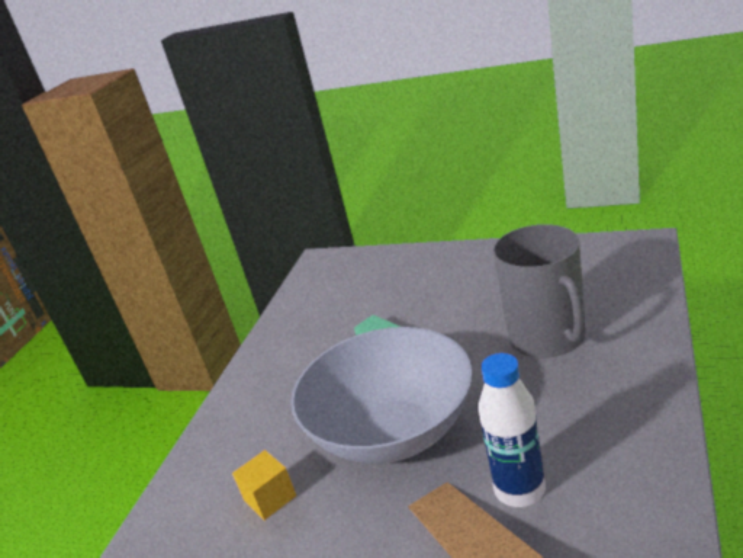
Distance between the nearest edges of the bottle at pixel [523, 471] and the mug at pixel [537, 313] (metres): 0.159
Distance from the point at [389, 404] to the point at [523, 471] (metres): 0.210
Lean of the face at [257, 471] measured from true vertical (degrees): 90
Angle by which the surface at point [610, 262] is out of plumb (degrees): 90
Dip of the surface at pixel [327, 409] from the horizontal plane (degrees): 49
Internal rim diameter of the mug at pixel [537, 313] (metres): 0.091
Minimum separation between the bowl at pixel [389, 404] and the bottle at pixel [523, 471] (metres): 0.041
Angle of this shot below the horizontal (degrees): 30
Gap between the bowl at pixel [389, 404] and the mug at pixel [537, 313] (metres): 0.081
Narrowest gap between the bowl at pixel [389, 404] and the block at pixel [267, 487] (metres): 0.036
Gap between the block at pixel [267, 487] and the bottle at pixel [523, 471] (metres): 0.196
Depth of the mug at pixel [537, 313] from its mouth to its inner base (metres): 0.119
